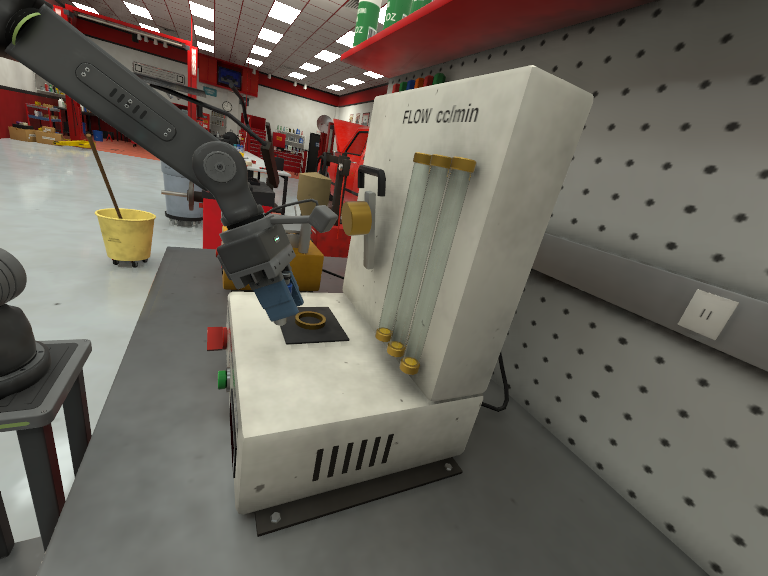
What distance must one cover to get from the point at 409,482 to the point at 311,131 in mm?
19888

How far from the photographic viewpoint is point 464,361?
41.6 cm

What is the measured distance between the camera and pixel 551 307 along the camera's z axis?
60.9cm

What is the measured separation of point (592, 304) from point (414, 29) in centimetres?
68.9

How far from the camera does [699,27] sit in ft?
1.410

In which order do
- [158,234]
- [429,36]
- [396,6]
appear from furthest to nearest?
[158,234] > [396,6] > [429,36]

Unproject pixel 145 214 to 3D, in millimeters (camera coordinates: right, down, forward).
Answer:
(-2205, -679, 3062)

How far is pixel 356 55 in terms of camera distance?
1008mm

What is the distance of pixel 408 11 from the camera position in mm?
885

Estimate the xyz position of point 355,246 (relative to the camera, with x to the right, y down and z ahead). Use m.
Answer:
(-0.056, -0.081, 0.645)

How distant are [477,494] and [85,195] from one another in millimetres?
6626

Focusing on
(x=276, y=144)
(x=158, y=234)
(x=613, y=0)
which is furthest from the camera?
(x=276, y=144)

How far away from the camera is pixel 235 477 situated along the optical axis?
369mm

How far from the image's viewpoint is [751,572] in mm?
380

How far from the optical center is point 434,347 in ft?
1.355

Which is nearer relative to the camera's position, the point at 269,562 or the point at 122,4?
the point at 269,562

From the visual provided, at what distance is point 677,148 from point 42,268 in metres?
3.806

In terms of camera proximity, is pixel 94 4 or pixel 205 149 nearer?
pixel 205 149

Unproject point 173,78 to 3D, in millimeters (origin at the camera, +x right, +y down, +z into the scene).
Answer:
(-9337, -9293, 14692)

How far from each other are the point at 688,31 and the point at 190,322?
95.3 cm

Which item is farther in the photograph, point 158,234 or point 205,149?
point 158,234

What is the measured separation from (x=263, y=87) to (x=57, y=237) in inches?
636.41

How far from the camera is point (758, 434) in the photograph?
1.238 ft
